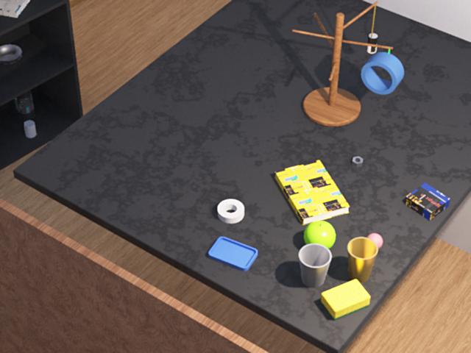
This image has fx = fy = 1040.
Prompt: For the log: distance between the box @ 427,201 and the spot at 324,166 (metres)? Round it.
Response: 0.3m

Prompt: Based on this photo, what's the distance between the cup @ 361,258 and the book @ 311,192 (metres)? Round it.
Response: 0.3m

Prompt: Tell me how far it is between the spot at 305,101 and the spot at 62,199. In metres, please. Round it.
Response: 0.7m

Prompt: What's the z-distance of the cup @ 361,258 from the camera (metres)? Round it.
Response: 2.4m

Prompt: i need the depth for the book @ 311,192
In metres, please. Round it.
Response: 2.6m

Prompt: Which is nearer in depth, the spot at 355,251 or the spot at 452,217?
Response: the spot at 355,251

